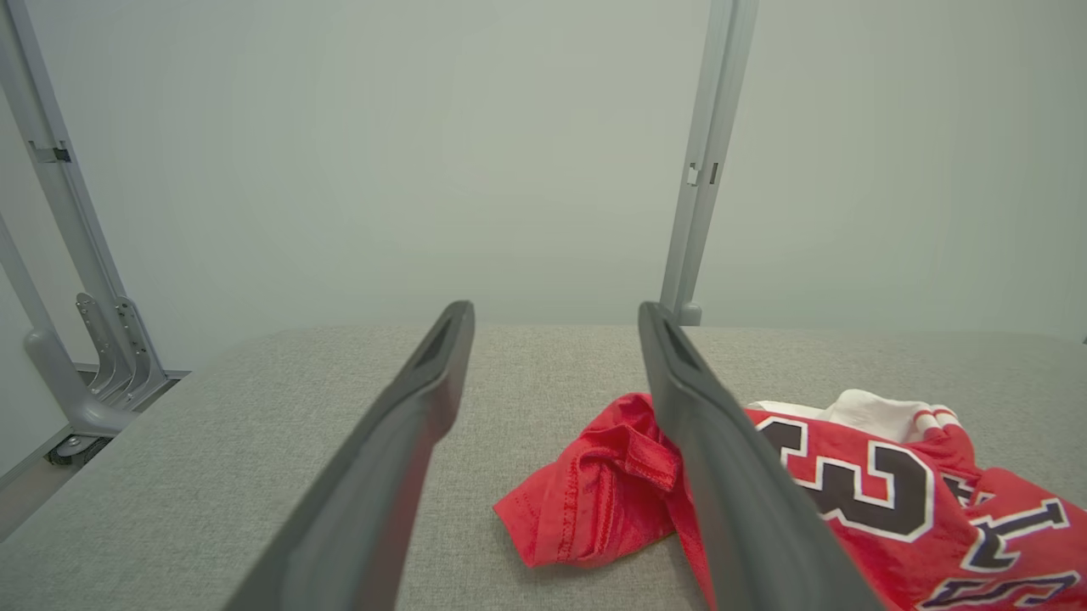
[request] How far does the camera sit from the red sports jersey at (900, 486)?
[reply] The picture puts the red sports jersey at (900, 486) at a depth of 183 mm.
